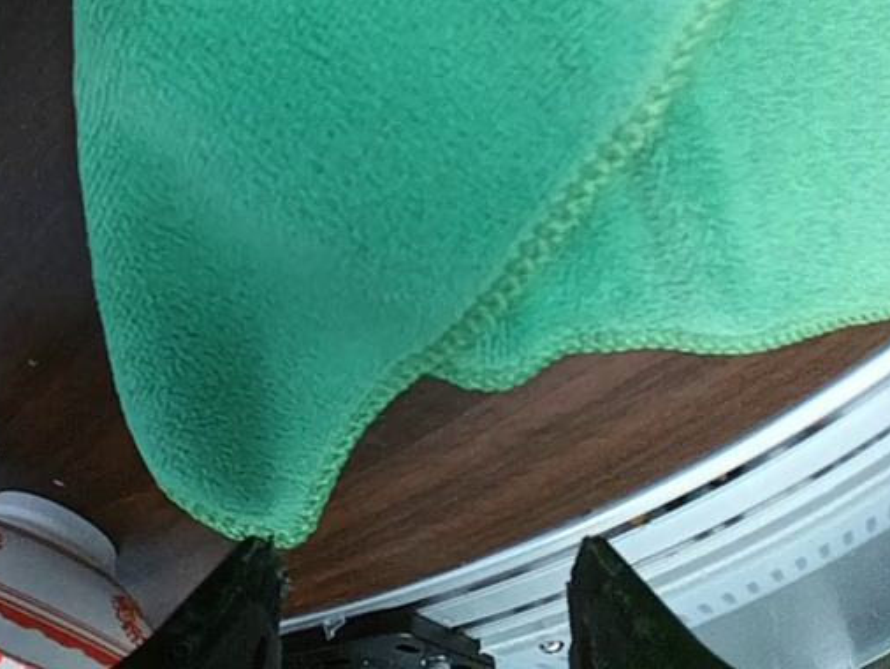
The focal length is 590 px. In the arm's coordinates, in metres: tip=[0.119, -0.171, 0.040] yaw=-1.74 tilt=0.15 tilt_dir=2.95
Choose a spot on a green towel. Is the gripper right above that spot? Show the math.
Green towel: pixel (468, 104)
Going straight down, the gripper lands at: (423, 414)
Offset right in the picture ≈ 0.006 m
Offset up in the picture ≈ 0.070 m
Picture right, in the arm's axes = (cos(yaw), sin(yaw)) = (cos(-1.74), sin(-1.74)) = (-0.168, -0.986)
Picture up, in the arm's axes = (-sin(yaw), cos(yaw)) = (0.986, -0.168)
Move = offset right · picture right + offset up · picture up = 0.006 · (-0.168, -0.986) + 0.070 · (0.986, -0.168) = (0.068, -0.018) m
New position = tip + move = (0.119, -0.171) + (0.068, -0.018) = (0.187, -0.189) m
Length of the move = √(0.068² + (-0.018)²) = 0.070 m
Lined up (within 0.02 m)? 0.070 ≥ 0.02, so no
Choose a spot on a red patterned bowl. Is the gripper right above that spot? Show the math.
Red patterned bowl: pixel (7, 588)
Going straight down, the gripper lands at: (423, 414)
Offset right in the picture ≈ -0.097 m
Offset up in the picture ≈ -0.025 m
Picture right, in the arm's axes = (cos(yaw), sin(yaw)) = (cos(-1.74), sin(-1.74)) = (-0.168, -0.986)
Picture up, in the arm's axes = (-sin(yaw), cos(yaw)) = (0.986, -0.168)
Move = offset right · picture right + offset up · picture up = -0.097 · (-0.168, -0.986) + (-0.025) · (0.986, -0.168) = (-0.008, 0.100) m
New position = tip + move = (0.119, -0.171) + (-0.008, 0.100) = (0.111, -0.071) m
Length of the move = √((-0.008)² + 0.100²) = 0.100 m
Lined up (within 0.02 m)? 0.100 ≥ 0.02, so no
